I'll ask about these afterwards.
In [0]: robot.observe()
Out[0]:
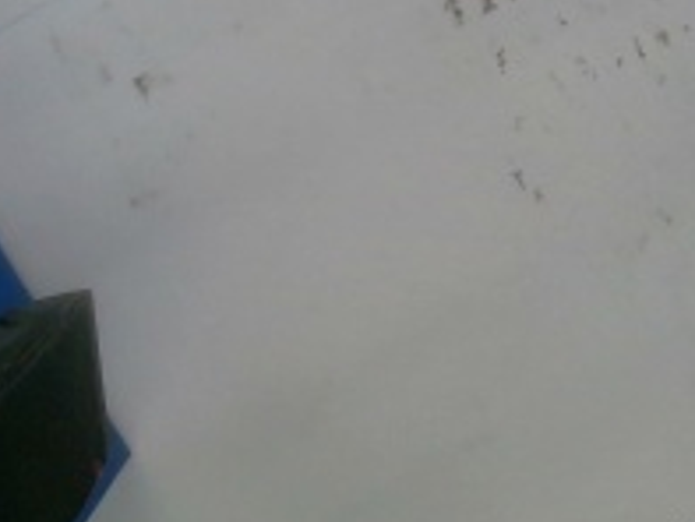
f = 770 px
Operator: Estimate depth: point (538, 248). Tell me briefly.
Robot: The depth is 297 mm.
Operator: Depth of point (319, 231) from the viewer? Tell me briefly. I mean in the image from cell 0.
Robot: It's roughly 290 mm from the lens.
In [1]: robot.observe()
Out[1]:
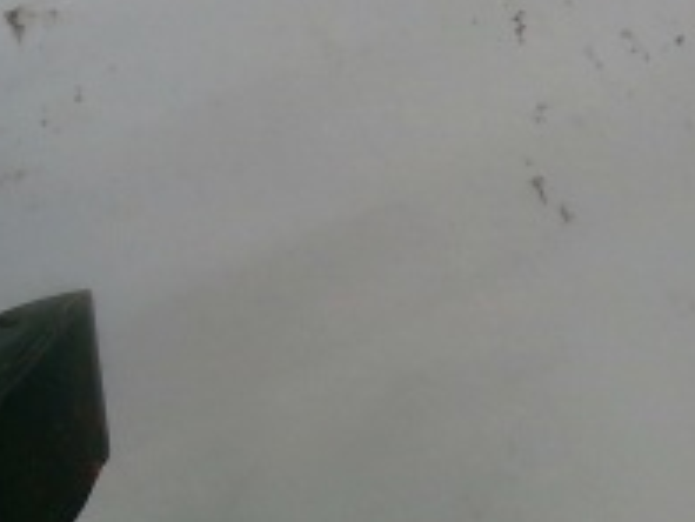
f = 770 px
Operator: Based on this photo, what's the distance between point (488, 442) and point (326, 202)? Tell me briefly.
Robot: About 78 mm apart.
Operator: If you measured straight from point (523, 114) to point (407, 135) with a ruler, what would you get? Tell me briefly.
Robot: 33 mm
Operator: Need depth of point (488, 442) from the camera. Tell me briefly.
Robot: It's 206 mm away.
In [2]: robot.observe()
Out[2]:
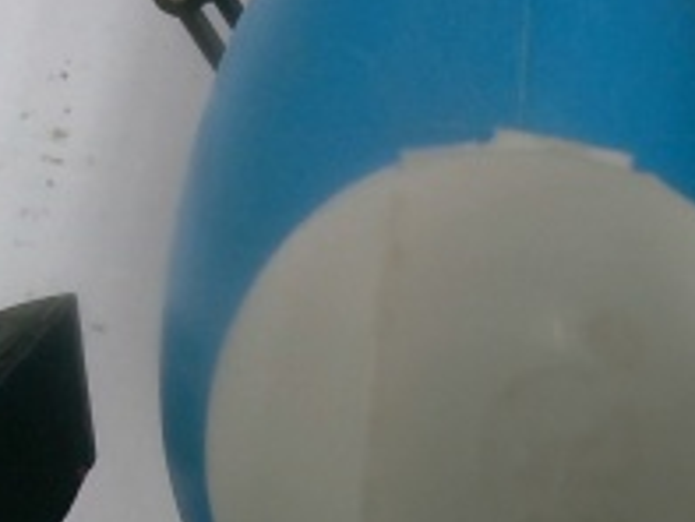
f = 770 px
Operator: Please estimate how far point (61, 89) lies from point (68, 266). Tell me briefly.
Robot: ~68 mm
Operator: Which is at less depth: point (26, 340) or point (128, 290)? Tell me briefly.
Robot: I'd say point (26, 340).
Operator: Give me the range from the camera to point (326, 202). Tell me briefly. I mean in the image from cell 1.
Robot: 204 mm from the camera.
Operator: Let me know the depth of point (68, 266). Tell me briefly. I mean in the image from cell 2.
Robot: Close to 300 mm.
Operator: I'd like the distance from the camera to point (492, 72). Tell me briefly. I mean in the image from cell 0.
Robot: I'd say 289 mm.
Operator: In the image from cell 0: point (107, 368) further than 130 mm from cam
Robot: yes
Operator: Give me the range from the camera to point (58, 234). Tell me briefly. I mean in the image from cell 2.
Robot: Looks like 299 mm.
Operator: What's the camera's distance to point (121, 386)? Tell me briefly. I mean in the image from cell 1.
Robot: About 198 mm.
